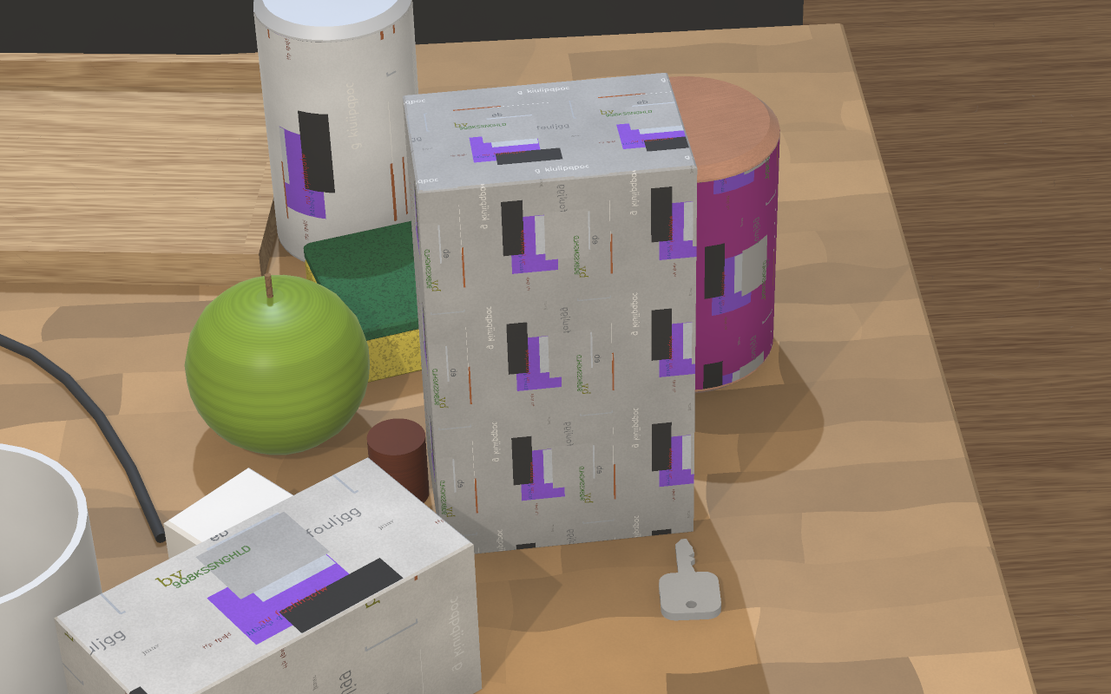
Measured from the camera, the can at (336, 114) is 107.4 cm away.
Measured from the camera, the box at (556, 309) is 91.3 cm away.
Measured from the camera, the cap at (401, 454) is 98.2 cm away.
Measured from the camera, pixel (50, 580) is 85.2 cm away.
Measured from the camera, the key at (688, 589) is 95.4 cm away.
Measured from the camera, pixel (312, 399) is 99.1 cm away.
